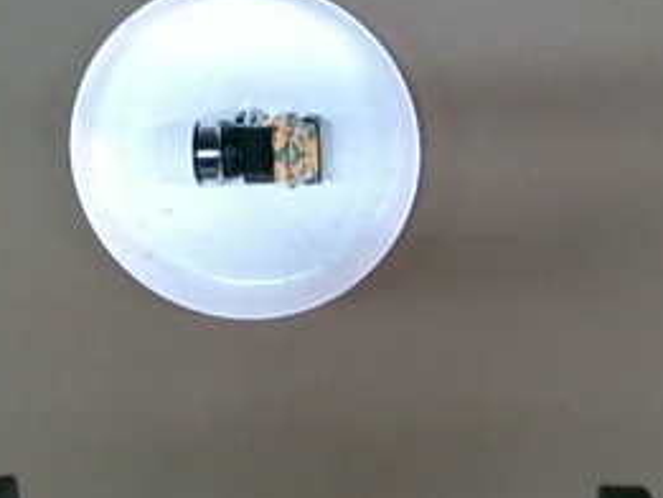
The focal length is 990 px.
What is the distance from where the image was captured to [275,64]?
0.52 metres

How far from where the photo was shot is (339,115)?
52.4 centimetres

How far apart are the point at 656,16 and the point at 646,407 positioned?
0.23 meters

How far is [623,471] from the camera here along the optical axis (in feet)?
1.92

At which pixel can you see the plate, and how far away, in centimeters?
(148, 224), 54.9 centimeters

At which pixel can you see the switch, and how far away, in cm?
[257, 151], 50.6 cm

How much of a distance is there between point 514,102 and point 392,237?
9.8 centimetres

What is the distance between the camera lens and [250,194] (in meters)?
0.54

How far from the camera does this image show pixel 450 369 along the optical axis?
1.875 feet

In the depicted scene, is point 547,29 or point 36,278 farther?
point 36,278

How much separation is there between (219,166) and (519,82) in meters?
0.17

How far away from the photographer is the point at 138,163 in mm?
539

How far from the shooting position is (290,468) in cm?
59.7

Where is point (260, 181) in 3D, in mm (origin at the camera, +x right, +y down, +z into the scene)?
(-37, -36, 516)

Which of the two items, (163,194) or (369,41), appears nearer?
(369,41)

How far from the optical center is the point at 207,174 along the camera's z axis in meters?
0.51

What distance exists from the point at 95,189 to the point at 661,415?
34.6cm

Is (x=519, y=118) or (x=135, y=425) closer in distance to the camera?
(x=519, y=118)

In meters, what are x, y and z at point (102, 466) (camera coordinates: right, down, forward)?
(-0.134, 0.127, 0.604)
